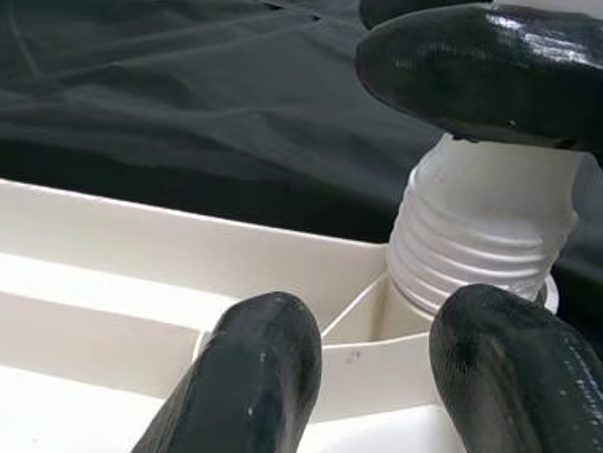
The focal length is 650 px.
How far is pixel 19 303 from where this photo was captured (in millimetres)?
213

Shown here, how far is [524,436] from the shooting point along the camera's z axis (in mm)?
63

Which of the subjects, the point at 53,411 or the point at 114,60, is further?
the point at 114,60

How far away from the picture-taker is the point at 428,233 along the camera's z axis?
0.19m

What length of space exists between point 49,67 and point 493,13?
0.30 metres

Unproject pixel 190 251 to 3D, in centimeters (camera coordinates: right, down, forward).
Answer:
(-4.0, 0.9, 23.6)

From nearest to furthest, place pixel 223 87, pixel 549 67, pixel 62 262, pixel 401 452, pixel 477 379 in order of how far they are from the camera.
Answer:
1. pixel 477 379
2. pixel 549 67
3. pixel 401 452
4. pixel 62 262
5. pixel 223 87

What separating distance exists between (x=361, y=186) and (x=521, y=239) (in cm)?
12.9

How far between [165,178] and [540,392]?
238 millimetres

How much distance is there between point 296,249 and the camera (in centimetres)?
23.2

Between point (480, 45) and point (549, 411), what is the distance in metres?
0.10

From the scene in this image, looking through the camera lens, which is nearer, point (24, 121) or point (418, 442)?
point (418, 442)

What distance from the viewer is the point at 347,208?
281 millimetres

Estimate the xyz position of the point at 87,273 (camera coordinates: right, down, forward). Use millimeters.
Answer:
(-81, 18, 247)

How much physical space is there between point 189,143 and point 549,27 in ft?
0.67

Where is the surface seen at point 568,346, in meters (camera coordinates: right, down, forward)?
(0.031, 0.014, 0.071)

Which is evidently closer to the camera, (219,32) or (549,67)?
(549,67)

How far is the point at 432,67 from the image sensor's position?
14.3cm

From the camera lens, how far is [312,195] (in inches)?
11.24

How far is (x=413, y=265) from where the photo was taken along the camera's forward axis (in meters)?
0.20

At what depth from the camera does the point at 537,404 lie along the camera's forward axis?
0.06m

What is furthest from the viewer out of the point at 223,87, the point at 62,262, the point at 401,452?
the point at 223,87

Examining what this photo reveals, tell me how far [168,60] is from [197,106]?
66 mm
